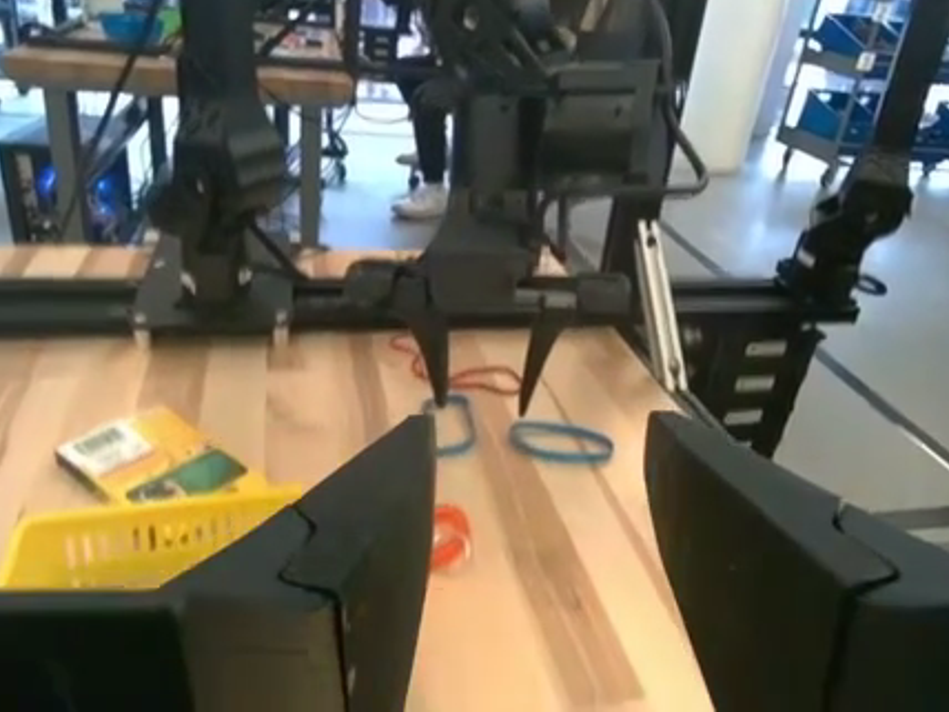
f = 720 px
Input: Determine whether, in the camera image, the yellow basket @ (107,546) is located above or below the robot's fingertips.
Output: below
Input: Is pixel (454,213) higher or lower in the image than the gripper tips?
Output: higher
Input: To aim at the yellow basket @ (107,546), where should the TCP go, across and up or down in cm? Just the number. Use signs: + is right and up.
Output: (-18.8, -16.0)
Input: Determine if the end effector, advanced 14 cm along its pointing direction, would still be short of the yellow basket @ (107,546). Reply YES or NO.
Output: YES
